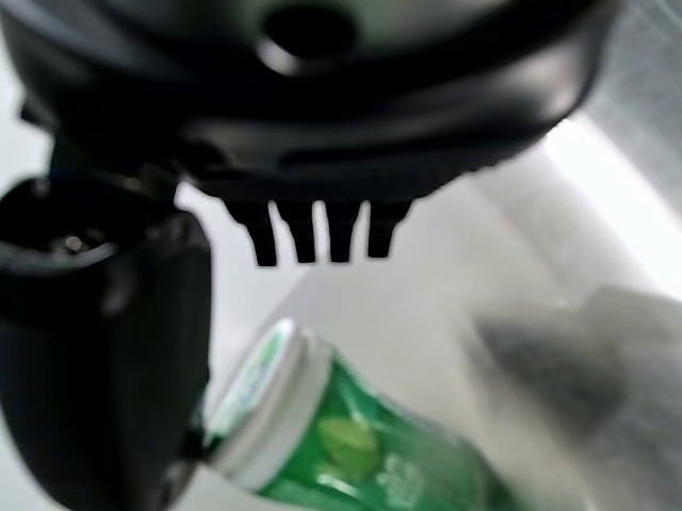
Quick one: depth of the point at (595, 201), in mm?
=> That's 175 mm.
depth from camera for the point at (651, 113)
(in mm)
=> Somewhere near 171 mm.
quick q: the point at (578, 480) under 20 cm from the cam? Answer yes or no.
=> yes
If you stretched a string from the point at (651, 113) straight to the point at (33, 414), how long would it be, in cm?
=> Straight line: 27.2 cm.
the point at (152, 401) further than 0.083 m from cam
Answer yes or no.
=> no
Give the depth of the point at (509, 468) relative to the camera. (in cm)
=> 13.5 cm from the camera.
